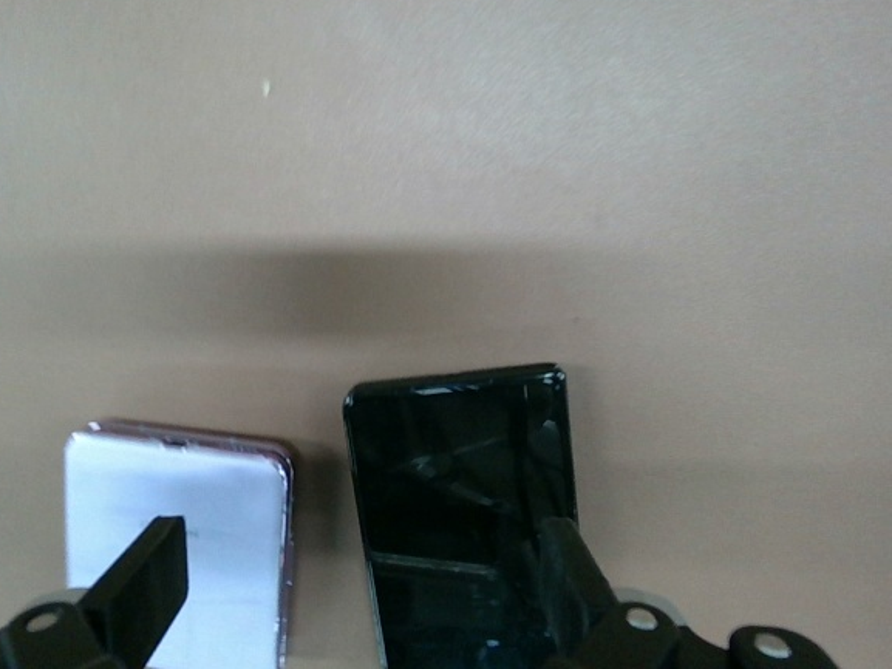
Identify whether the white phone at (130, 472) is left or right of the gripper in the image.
left
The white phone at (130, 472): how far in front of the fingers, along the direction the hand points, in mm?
29 millimeters
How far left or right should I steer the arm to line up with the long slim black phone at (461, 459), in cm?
right 2.9 centimeters
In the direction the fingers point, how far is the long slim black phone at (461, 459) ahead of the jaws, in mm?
27 millimeters
